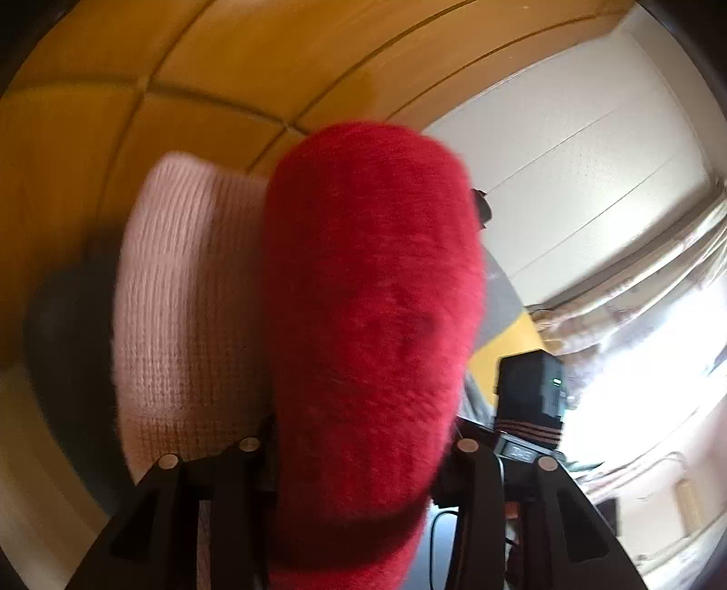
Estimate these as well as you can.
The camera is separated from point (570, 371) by 1139 millimeters.
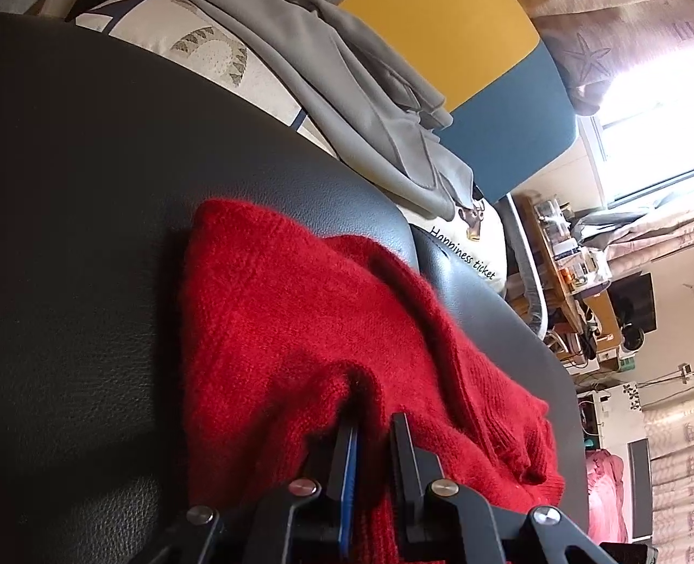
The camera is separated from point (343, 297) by 161 millimeters.
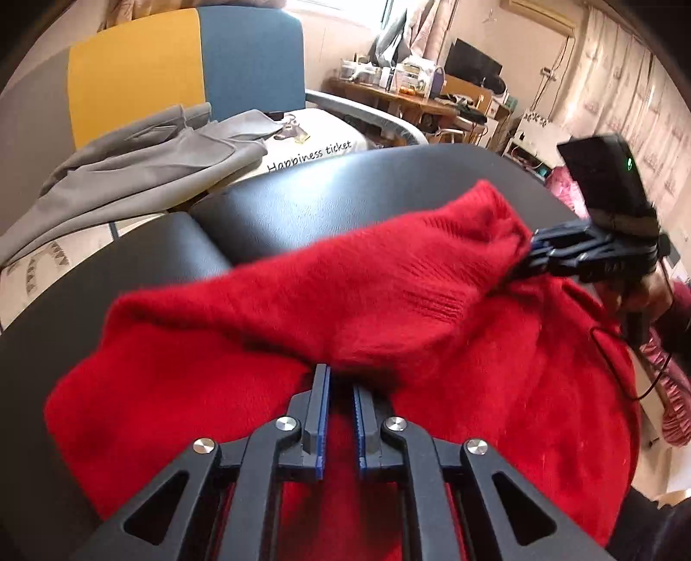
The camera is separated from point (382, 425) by 78 millimeters.
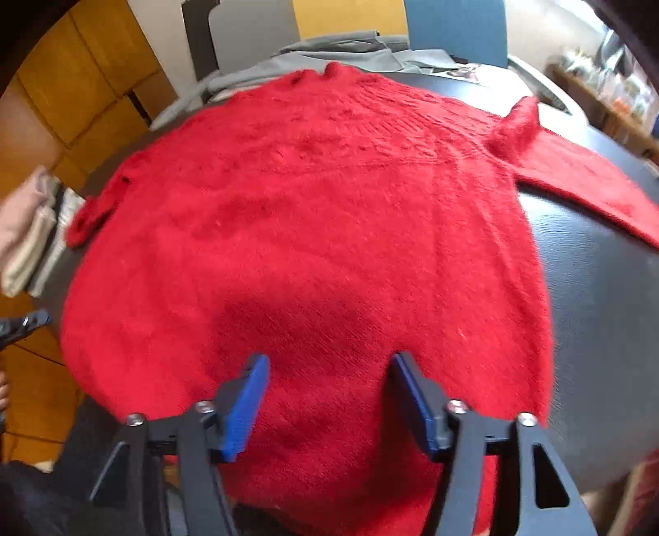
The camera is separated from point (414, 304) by 131 millimeters.
